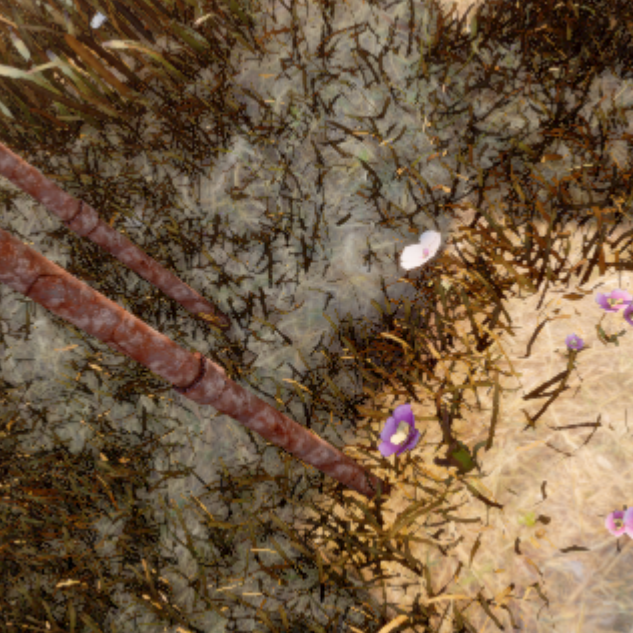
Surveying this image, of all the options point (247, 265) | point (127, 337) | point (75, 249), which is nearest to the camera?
point (127, 337)

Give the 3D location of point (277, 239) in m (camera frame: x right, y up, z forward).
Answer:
(-0.35, 0.64, 5.54)

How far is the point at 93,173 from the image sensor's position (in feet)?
19.6

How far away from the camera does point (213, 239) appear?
17.9 ft

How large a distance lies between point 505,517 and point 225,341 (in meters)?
2.88

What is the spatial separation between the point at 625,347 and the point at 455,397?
38.7 inches

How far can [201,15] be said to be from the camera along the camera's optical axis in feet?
18.2

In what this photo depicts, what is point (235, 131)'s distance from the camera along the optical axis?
5.62 m

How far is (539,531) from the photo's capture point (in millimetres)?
2989

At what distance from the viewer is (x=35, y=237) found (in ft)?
21.1

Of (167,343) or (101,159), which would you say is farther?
(101,159)

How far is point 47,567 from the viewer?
19.0ft

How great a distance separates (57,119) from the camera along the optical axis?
6.16 m

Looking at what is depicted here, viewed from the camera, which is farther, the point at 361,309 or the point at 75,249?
the point at 75,249

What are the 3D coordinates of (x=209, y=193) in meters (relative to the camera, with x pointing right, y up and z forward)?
(-0.97, 1.08, 5.76)

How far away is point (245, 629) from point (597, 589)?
2199 mm

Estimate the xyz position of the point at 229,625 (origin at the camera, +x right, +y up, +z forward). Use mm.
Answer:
(-589, -2077, 4118)

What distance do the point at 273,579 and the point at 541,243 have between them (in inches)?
109

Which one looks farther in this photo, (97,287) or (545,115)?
(97,287)

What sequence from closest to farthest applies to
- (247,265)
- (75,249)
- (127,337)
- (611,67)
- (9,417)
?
(127,337) < (611,67) < (247,265) < (75,249) < (9,417)

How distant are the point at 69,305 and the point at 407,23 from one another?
3.92m

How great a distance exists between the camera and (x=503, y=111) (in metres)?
4.97

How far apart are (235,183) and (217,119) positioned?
538 mm
